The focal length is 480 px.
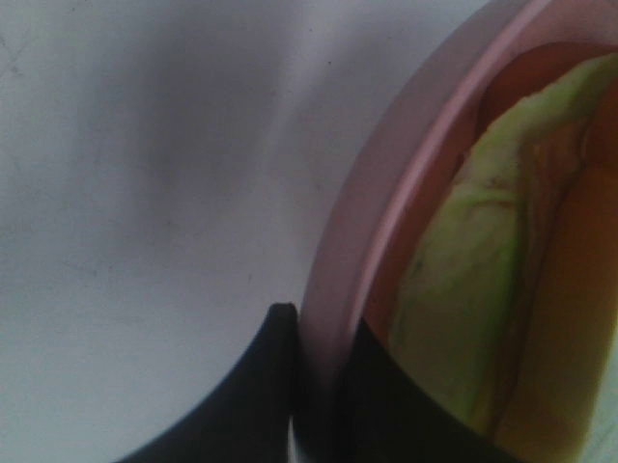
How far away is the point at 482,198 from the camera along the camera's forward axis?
0.377ft

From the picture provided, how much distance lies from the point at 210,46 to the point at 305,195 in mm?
74

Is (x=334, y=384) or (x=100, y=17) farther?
(x=100, y=17)

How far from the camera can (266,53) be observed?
19.4 cm

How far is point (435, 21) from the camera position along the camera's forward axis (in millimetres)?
236

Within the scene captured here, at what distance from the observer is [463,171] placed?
0.375ft

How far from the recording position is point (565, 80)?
109 mm

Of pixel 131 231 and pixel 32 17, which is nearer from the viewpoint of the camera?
pixel 32 17

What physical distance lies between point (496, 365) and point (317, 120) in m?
0.13

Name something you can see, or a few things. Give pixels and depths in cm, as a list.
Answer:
- sandwich (482, 280): 11.9 cm
- round pink plate (387, 203): 8.2 cm

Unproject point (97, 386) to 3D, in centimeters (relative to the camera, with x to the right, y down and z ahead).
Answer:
(-8.1, 6.6, 18.6)

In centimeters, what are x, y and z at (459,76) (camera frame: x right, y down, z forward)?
(2.6, -2.4, 8.4)

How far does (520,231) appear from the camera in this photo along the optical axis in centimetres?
11.5

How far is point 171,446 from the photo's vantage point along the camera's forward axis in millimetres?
62

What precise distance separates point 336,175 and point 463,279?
114 mm

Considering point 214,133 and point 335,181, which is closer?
point 214,133

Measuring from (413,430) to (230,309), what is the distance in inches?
5.93

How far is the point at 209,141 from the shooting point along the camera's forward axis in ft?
0.62
